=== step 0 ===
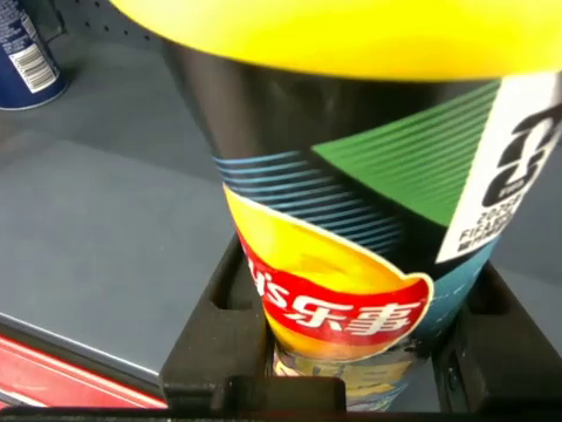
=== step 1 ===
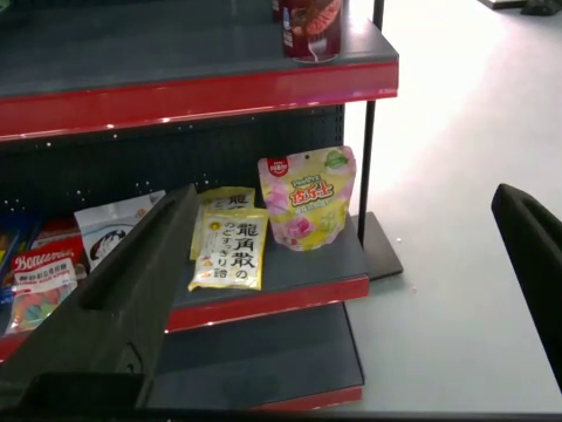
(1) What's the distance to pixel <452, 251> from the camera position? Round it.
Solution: 139 cm
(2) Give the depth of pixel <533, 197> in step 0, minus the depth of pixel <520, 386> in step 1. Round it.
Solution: -78 cm
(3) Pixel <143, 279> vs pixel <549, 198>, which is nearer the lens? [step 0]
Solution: pixel <143, 279>
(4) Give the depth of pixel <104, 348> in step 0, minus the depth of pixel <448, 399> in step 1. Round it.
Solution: -85 cm
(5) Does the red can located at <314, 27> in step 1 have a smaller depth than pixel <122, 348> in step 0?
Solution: no
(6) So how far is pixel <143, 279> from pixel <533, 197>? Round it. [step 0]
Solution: 29 cm
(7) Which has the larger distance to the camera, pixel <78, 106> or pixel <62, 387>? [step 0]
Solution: pixel <78, 106>
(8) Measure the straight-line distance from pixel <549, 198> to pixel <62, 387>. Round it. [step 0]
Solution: 35 cm
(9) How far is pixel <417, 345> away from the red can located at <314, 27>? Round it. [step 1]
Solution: 106 cm
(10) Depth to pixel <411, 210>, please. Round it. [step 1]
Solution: 155 cm
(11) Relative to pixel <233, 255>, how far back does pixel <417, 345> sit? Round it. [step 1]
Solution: 42 cm
